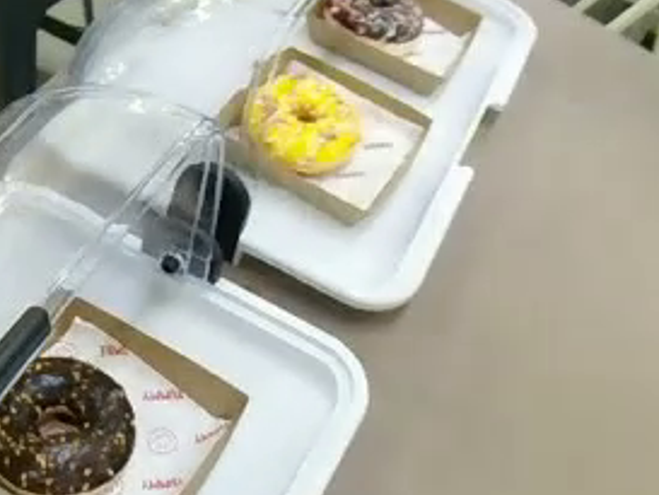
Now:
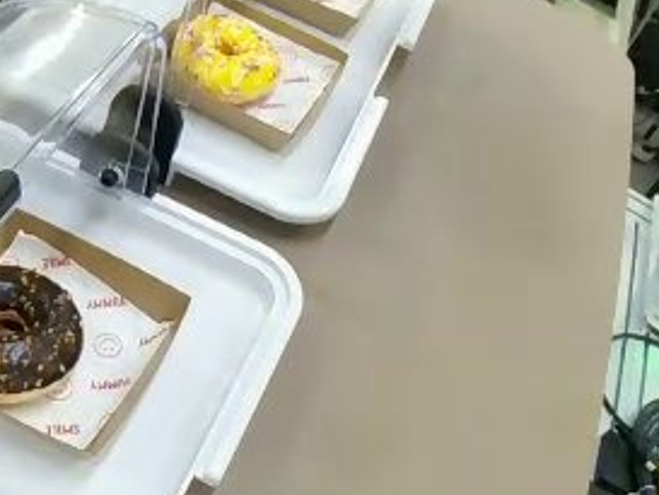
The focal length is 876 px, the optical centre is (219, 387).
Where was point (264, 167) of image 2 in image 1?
[337, 245]
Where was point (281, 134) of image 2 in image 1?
[356, 209]
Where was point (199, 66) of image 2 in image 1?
[272, 134]
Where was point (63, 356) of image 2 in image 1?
[112, 458]
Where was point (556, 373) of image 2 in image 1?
[631, 471]
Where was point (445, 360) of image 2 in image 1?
[515, 460]
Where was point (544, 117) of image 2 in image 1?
[637, 182]
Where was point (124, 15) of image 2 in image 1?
[178, 110]
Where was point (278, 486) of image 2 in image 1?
out of view
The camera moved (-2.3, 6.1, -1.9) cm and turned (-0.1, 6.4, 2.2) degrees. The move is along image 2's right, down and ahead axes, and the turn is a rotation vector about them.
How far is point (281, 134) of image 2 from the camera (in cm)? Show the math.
In image 1: (356, 209)
Lens distortion: too large to triangulate
Depth by eye ≈ 65.1 cm
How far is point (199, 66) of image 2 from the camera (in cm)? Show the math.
In image 1: (272, 134)
Lens distortion: too large to triangulate
Depth by eye ≈ 66.5 cm
